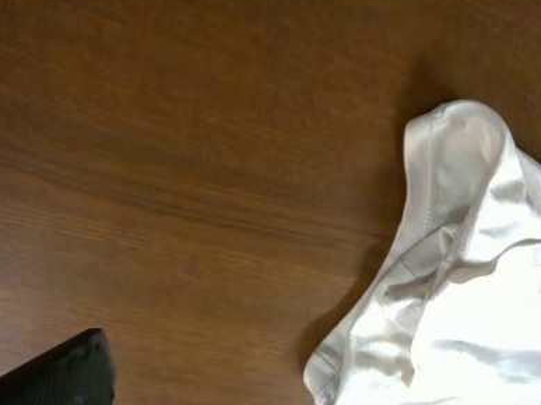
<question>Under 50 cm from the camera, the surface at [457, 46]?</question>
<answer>Yes.</answer>
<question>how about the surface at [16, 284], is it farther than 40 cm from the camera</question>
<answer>No.</answer>
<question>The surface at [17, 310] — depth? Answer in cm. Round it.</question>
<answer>26 cm.</answer>
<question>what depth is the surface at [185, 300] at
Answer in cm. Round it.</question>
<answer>27 cm.</answer>
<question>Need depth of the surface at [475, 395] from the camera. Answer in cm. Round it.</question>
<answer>28 cm.</answer>
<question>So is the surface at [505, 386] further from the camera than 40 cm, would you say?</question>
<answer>No.</answer>
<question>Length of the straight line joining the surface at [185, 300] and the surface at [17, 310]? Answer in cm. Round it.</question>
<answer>9 cm.</answer>
